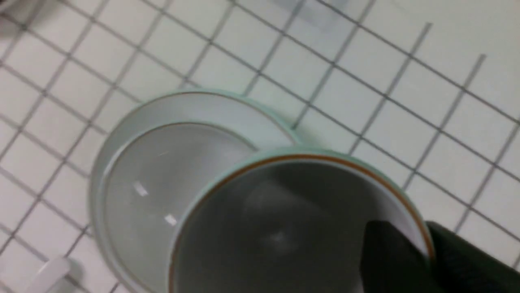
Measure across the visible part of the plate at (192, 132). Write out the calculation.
Physical span ~ 15.9 cm
Edges: (101, 253), (240, 97)
Apparent span = sqrt((240 - 101)**2 + (253 - 97)**2) = 209 px
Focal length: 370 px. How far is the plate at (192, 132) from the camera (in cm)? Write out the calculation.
Depth = focal length * physical span / apparent span = 370 * 15.9 / 209 = 28.1 cm
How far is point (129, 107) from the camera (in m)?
0.31
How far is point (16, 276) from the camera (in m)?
0.30
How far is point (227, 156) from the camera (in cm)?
27.5
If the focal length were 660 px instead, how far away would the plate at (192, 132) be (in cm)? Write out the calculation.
Depth = focal length * physical span / apparent span = 660 * 15.9 / 209 = 50.2 cm
